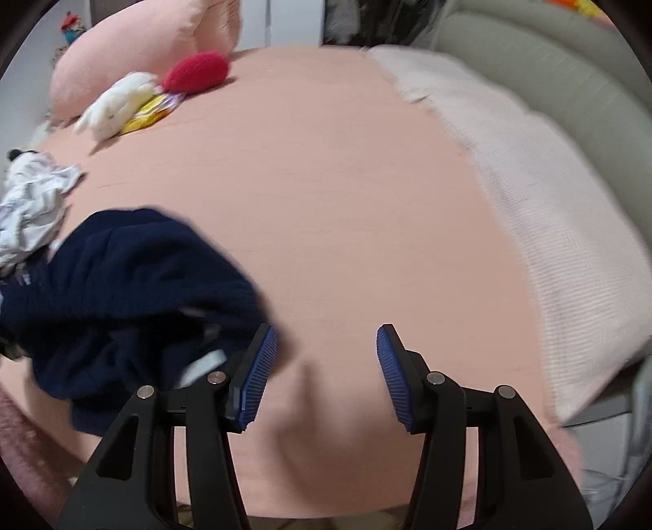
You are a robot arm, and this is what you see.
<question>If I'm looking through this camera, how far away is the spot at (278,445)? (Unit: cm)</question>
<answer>about 15.2 cm</answer>
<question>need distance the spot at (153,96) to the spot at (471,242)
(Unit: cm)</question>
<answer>about 74.0 cm</answer>
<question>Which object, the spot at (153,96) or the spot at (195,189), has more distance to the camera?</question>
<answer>the spot at (153,96)</answer>
